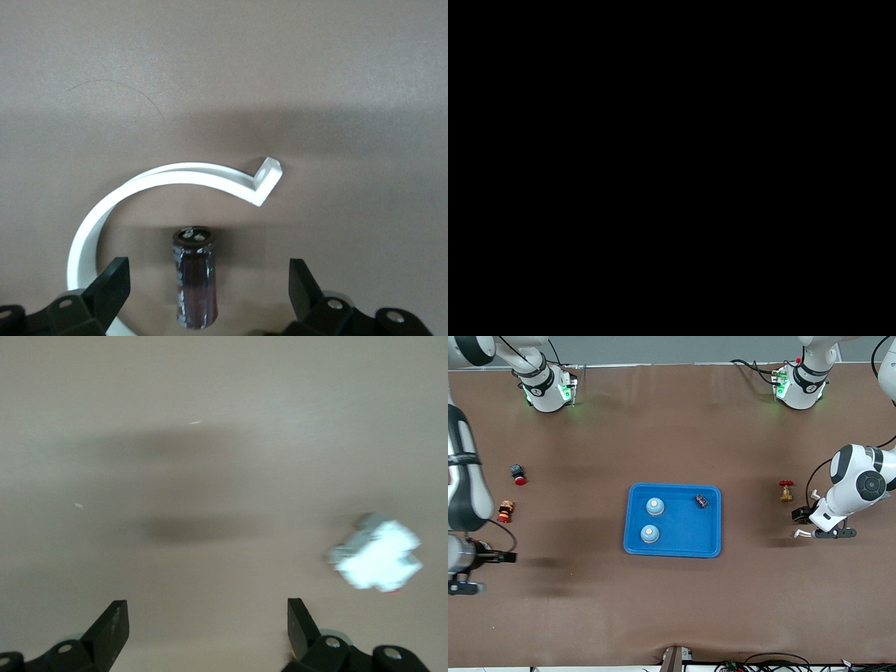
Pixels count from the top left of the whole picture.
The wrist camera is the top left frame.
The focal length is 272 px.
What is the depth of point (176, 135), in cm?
17.8
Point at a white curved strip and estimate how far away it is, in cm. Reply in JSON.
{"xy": [168, 183], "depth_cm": 16.0}
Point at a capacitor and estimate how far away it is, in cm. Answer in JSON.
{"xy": [194, 276], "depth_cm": 17.1}
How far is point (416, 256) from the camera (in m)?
0.195
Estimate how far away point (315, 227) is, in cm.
19.1
